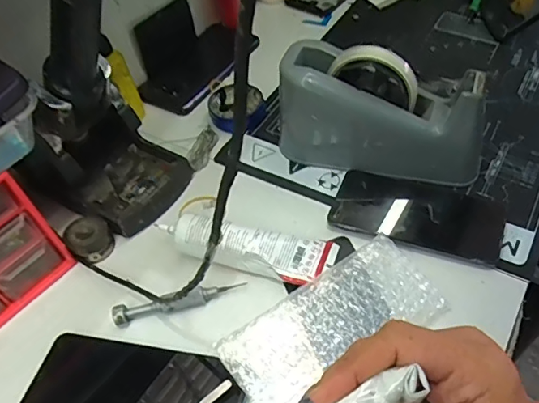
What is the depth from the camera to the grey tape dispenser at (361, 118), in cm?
48.4
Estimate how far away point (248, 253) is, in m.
0.422
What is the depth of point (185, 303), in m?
0.410
